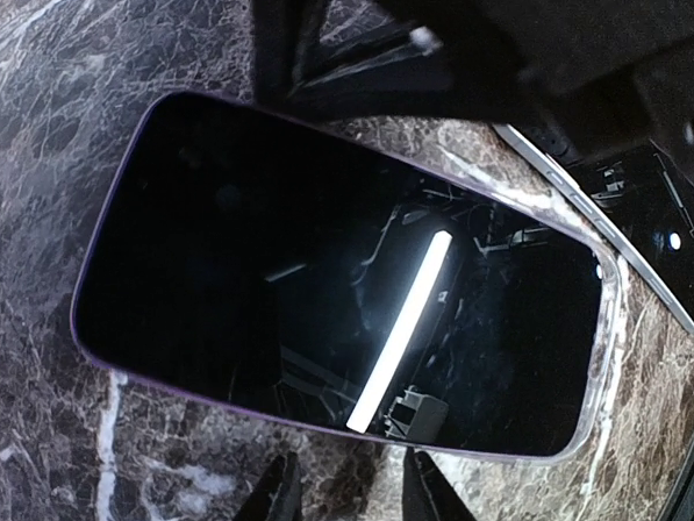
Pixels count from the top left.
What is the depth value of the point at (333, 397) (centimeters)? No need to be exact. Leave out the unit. 10
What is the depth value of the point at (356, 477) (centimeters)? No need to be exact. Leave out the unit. 11
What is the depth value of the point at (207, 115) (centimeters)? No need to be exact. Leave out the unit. 10
